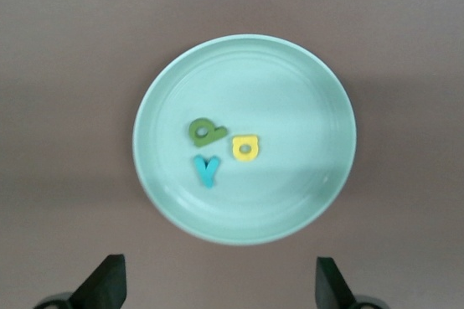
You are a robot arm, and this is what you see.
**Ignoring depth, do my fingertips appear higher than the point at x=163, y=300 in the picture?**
yes

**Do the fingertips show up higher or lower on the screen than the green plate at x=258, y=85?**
lower

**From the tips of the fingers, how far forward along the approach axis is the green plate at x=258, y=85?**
5.5 inches

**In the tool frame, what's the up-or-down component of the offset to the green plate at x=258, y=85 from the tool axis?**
3.9 inches up

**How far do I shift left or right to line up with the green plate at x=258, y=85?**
1.0 inches right

